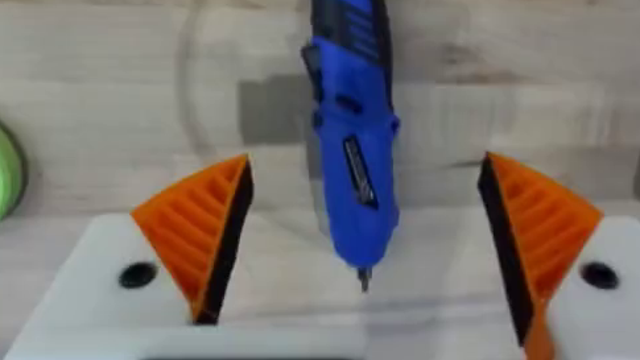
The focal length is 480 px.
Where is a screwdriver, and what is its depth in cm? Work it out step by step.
Pixel: (351, 118)
Endpoints: (313, 120), (393, 111)
Apparent size = √((393 − 313)² + (120 − 111)²) = 81 px
Physical size ≈ 4.9 cm
Depth = focal length × physical size / apparent size = 480 × 4.9 / 81 = 29.0 cm
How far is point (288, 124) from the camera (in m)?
0.322
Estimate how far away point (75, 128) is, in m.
0.304
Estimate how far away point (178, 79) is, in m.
0.304
